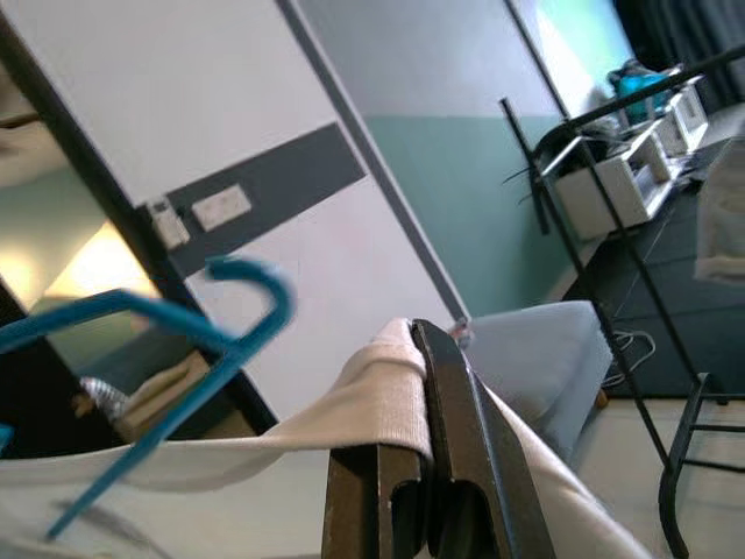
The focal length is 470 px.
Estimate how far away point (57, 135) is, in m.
1.066
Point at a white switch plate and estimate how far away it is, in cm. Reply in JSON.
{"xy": [224, 206], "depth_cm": 122.3}
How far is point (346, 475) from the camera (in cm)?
6.8
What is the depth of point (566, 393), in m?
1.095
